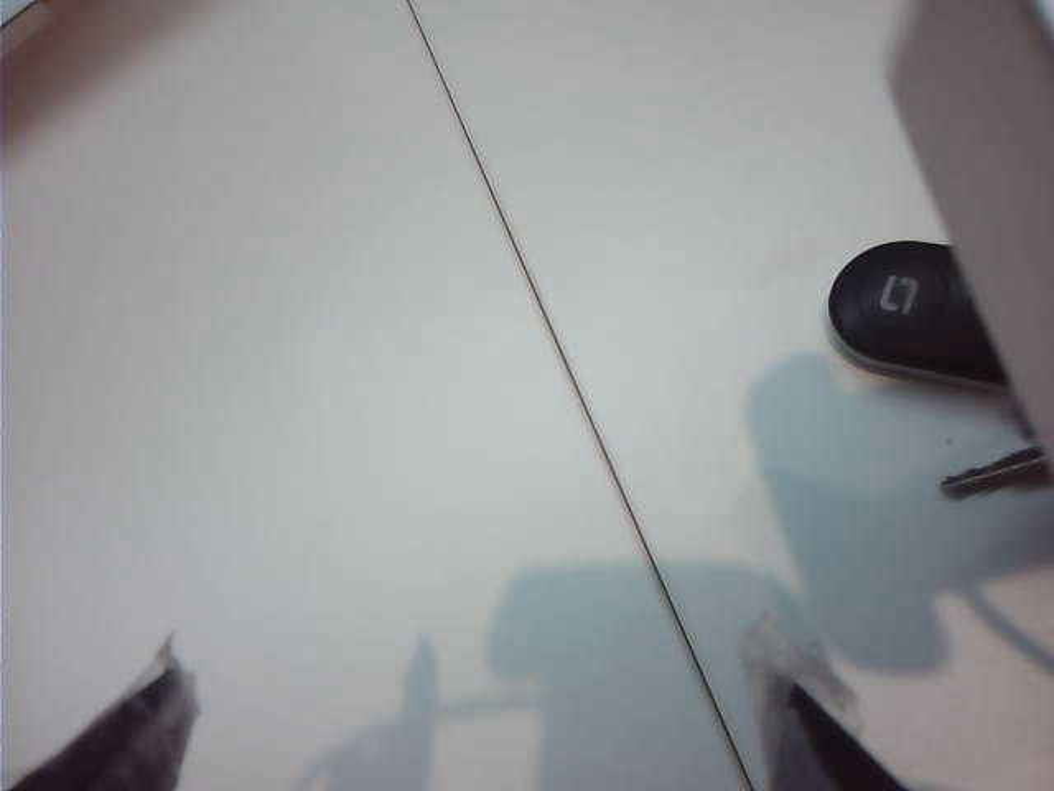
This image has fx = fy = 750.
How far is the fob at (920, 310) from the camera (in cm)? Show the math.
Real size ≈ 3.4 cm
Endpoints: (913, 374), (929, 244)
Size in the image = √((929 − 913)² + (374 − 244)²) = 131 px
Distance = focal length × real size / size in the image = 750 × 3.4 / 131 = 19.5 cm
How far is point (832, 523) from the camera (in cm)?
19.2
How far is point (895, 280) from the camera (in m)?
0.192
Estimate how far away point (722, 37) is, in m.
0.260
